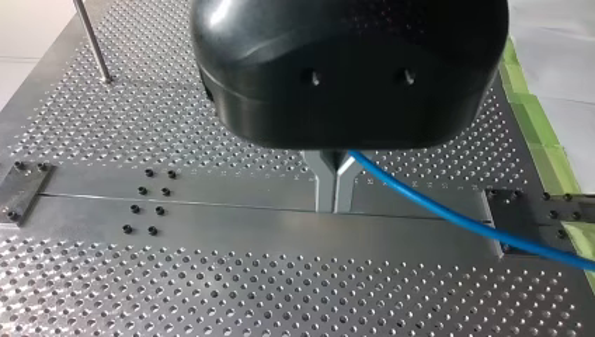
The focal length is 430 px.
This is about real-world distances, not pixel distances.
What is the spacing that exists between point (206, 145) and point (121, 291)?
232 mm

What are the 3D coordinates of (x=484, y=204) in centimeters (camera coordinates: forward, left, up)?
(55.6, -23.7, -2.9)

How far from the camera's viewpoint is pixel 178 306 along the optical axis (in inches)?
17.88

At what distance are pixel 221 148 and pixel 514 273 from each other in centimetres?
40.8

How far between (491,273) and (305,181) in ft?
0.824

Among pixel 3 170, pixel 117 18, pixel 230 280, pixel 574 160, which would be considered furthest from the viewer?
pixel 117 18

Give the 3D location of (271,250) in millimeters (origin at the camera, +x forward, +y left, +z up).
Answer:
(501, 36, -81)

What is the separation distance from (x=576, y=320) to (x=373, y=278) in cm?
21.8

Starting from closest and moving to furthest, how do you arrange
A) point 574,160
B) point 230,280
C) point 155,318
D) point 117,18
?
point 155,318 < point 230,280 < point 574,160 < point 117,18

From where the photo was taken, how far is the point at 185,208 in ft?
1.763

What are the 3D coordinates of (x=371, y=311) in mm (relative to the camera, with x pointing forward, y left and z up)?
(460, -74, -139)

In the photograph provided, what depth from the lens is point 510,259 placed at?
0.504 metres

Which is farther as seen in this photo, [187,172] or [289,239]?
[187,172]

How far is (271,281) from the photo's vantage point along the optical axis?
0.480 m

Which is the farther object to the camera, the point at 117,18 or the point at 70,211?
the point at 117,18

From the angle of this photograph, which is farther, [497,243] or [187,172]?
[187,172]

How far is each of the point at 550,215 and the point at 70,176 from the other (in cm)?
62.5

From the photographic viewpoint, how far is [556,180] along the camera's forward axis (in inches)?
23.10

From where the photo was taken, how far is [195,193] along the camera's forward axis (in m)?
0.553

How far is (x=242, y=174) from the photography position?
0.576 m

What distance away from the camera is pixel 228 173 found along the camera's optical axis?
577 millimetres

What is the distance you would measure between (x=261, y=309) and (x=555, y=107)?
567mm

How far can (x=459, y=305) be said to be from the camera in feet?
1.525
